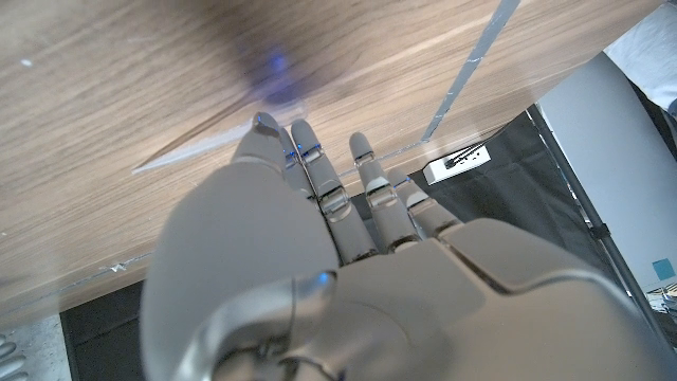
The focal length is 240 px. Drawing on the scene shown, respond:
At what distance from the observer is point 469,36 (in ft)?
0.58

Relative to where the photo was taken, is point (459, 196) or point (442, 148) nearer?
point (442, 148)

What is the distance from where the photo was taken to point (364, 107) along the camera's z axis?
22.1 centimetres

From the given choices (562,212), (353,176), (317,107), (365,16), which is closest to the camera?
(365,16)

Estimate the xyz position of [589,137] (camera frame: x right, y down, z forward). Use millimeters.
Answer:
(1245, -267, 1148)

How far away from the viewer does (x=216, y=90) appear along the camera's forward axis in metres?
0.14

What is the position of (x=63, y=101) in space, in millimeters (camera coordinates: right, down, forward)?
(-131, -42, 114)

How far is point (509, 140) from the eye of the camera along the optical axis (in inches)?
23.61

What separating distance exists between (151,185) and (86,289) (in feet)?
1.94

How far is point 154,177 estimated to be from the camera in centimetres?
20.7

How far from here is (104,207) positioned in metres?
0.23

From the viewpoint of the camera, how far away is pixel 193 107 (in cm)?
14.7

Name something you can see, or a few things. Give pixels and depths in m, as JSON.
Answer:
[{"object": "pipette", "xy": [195, 142], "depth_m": 0.181}]

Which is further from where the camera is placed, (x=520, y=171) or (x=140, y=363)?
(x=140, y=363)

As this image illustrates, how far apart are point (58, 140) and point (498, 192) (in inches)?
29.34

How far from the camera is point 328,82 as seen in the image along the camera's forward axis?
16.9cm

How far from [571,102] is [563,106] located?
0.04 m

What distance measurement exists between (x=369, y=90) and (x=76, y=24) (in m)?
0.17
